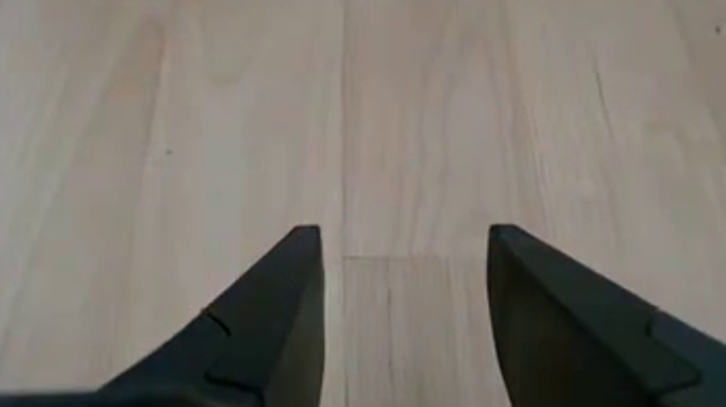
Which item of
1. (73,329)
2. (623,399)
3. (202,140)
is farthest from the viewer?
(202,140)

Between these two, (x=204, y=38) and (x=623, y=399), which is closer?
(x=623, y=399)

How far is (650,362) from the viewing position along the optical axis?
0.067 m

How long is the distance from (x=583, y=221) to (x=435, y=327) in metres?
0.044

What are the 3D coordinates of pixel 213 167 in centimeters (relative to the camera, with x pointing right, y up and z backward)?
(-3.6, 0.9, -16.1)

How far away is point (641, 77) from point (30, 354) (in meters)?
0.161

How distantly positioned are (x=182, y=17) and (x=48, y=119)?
1.75 inches

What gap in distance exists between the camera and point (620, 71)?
0.180 meters

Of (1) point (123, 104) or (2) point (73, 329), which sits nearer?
(2) point (73, 329)

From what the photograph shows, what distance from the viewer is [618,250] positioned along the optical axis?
0.157m

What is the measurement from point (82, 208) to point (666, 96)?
148 millimetres

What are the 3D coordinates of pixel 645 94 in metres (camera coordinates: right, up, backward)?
(0.073, 0.028, -0.178)

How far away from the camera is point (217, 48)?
0.177m

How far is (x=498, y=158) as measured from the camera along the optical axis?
0.166 meters

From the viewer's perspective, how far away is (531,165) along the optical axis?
16.6cm

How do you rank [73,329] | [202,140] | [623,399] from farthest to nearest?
1. [202,140]
2. [73,329]
3. [623,399]

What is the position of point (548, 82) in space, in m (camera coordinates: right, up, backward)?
(0.048, 0.032, -0.178)

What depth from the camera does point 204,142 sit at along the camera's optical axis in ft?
0.538

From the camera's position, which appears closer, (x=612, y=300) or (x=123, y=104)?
(x=612, y=300)

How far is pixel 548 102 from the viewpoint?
0.573 ft

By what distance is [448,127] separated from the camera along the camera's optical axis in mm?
170

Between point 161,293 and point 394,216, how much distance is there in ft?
0.178
